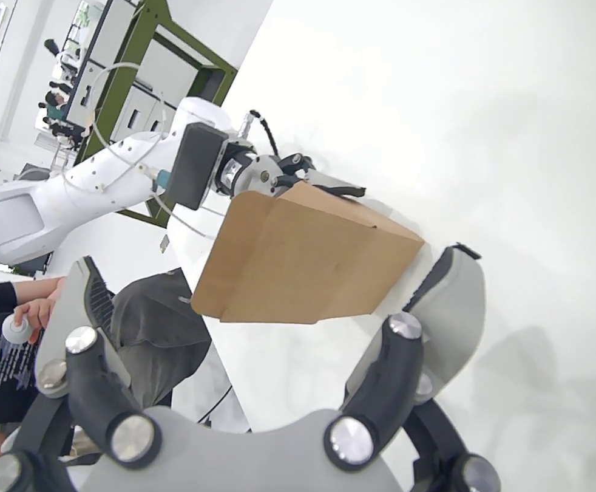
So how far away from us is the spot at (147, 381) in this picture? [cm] 68.8
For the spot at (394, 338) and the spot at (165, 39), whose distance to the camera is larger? spot at (165, 39)
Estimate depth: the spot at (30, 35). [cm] 381.0
